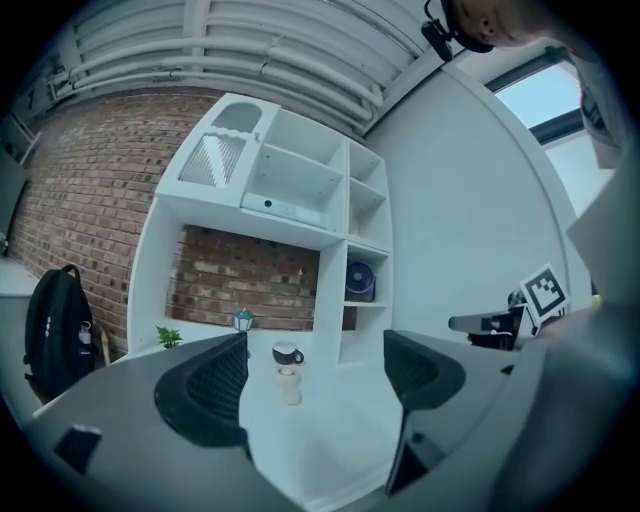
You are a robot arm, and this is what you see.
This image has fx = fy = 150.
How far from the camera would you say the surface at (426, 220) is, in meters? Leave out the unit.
0.770
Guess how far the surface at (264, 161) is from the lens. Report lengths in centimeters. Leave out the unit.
61.5
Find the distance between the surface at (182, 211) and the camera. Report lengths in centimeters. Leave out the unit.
45.3
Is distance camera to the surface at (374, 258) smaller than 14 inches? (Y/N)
N
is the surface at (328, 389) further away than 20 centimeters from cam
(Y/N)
Y
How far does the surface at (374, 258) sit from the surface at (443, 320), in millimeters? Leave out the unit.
474
